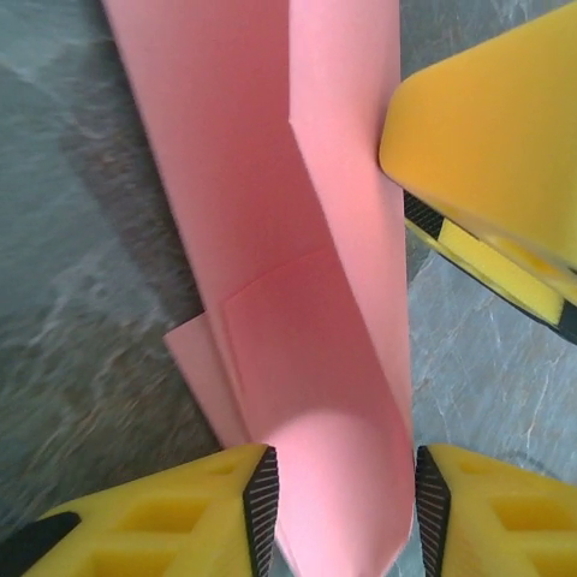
1. How far away along the pointing direction is the folded salmon-pink paper sheet @ 310,299 from the gripper fingertips, in cm?
1.7 cm
2. how do i move the hand so it points straight at the folded salmon-pink paper sheet @ 310,299, left/right and up/down
Report lengths in cm.
0.8 cm left / 2.8 cm up
